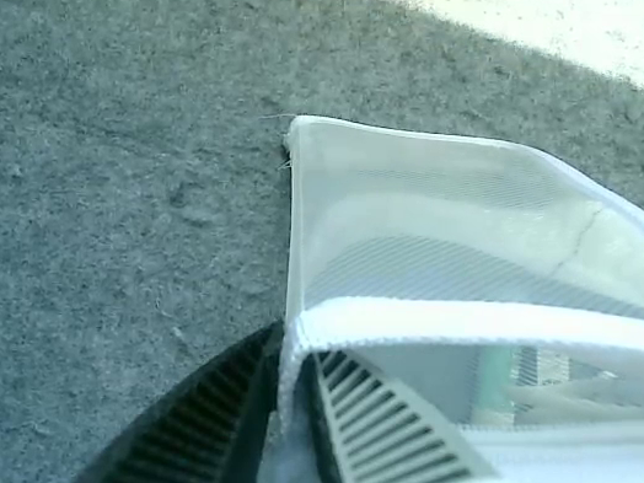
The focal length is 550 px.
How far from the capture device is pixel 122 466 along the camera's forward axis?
0.279ft

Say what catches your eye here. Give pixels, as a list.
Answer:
- clear mesh pouch (443,239)

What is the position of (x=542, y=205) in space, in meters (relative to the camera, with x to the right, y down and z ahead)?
(0.110, -0.018, 0.281)

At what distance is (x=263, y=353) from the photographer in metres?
0.125

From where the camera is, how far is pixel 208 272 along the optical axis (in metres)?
0.280

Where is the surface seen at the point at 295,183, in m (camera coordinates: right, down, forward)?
(-0.014, -0.030, 0.284)

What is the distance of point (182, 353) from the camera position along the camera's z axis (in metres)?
0.273

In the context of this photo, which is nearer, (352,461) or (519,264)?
(352,461)

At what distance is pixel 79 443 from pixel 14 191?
13.0 centimetres

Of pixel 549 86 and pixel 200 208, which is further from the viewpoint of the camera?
pixel 549 86

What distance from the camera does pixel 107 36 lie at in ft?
0.966

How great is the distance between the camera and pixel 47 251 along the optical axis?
0.906 ft

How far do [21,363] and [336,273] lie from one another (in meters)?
0.160

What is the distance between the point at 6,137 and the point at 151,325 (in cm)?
12.3

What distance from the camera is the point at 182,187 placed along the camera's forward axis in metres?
0.285

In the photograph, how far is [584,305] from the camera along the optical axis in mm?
266

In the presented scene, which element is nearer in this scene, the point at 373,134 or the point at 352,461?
the point at 352,461

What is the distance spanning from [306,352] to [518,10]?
0.269m
